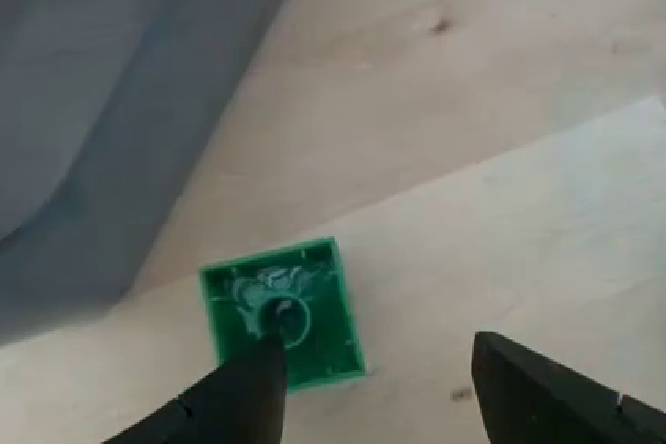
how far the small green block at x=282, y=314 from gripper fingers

It measures 0.8 inches.

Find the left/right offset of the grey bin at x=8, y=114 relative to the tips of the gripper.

Close to 3.8 inches left.

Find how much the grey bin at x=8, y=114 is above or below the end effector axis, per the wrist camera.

Roughly 1.8 inches up.

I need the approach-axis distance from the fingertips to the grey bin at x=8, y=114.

1.7 inches along the approach axis.

